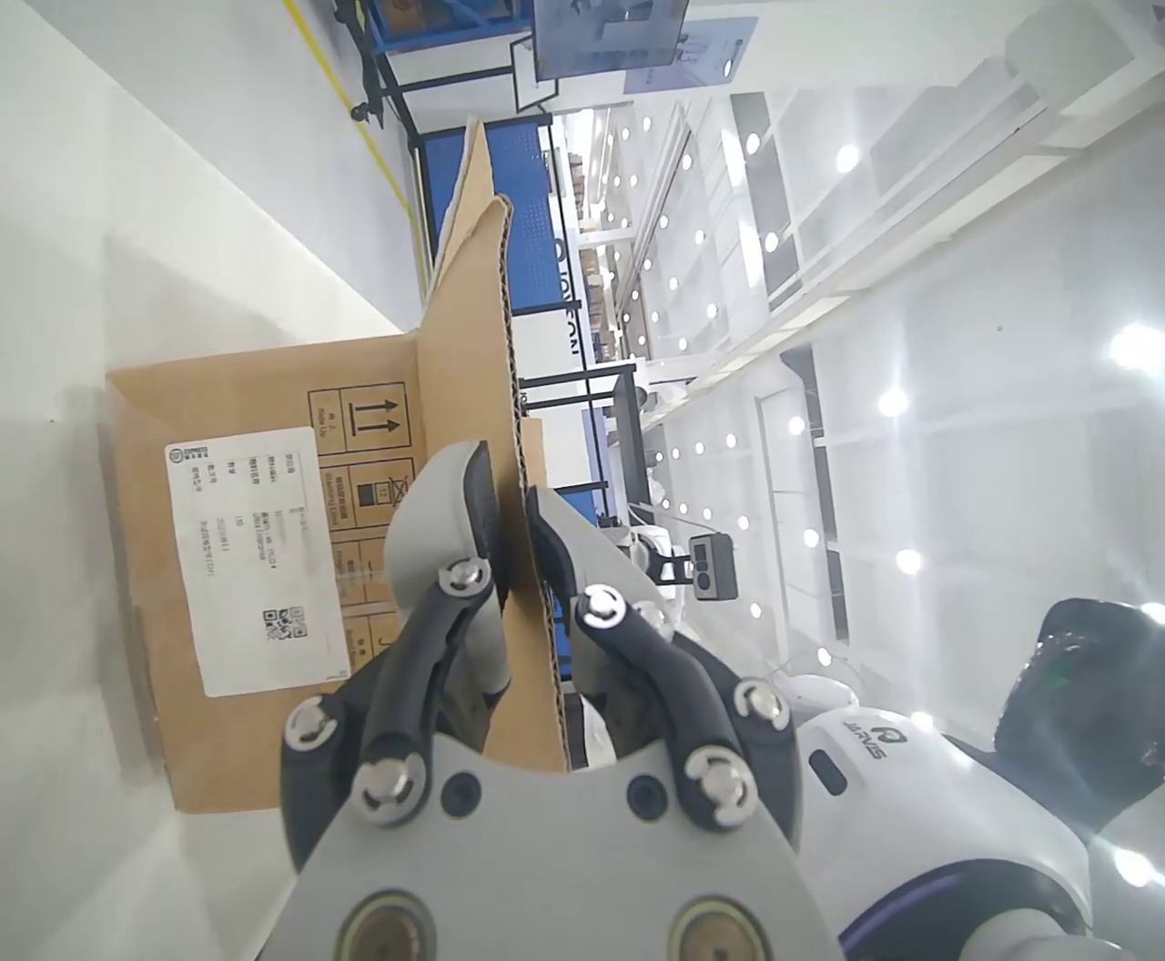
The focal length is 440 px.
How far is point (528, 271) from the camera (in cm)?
326.9
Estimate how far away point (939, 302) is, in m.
3.976
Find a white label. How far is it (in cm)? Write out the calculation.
Pixel: (244, 495)
Opposite edges: (236, 435), (276, 688)
Size in pixels = sqrt((276 - 236)^2 + (688 - 435)^2) = 256 px
Actual size: about 13.0 cm
Distance = focal length * actual size / size in pixels = 440 * 13.0 / 256 = 22.3 cm
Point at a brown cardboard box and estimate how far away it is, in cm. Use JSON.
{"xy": [378, 405], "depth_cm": 22.2}
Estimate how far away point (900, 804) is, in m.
0.388
